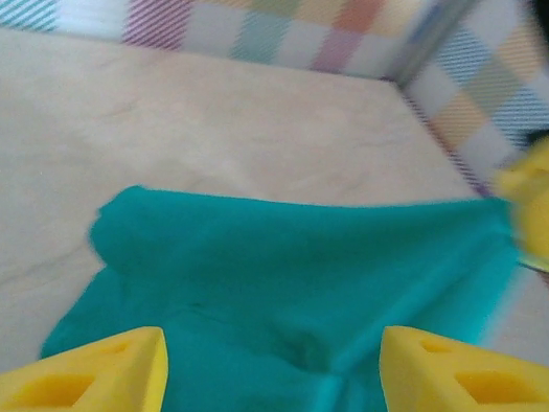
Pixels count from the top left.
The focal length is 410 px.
> Checking: how far is the point at 42,379 from my camera right now?
Around 7.0 centimetres.
> The point at 39,291 or the point at 390,361: which one is nearer the camera?
The point at 390,361.
> What's the depth of the point at 278,129 in this frame?
Around 60.0 centimetres.
> i need the depth for the point at 540,21
Around 16.6 centimetres.
> How far is the point at 505,146 from where the picture was taken?
Around 76.3 centimetres.
